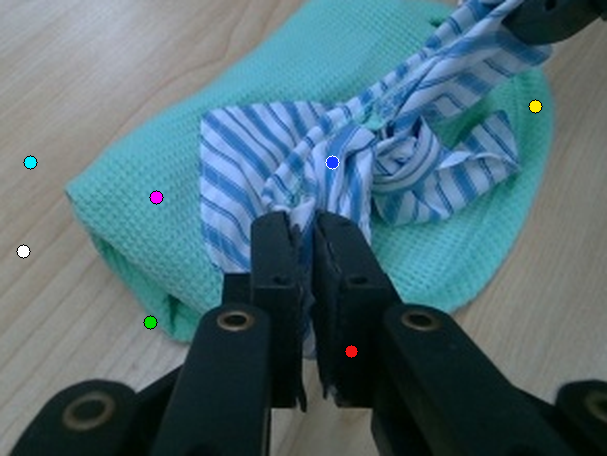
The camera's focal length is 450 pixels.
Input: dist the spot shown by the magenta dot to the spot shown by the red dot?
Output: 6.6 centimeters
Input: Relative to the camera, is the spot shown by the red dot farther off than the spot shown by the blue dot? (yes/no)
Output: no
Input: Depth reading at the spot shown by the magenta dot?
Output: 11.4 centimeters
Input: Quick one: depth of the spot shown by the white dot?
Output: 15.2 centimeters
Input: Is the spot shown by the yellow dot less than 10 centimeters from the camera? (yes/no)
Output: no
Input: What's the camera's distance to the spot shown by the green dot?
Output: 14.6 centimeters
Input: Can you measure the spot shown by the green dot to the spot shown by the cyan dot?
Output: 8.6 centimeters
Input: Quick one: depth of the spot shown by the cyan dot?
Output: 16.9 centimeters
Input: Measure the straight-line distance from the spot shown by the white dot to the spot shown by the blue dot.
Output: 11.6 centimeters
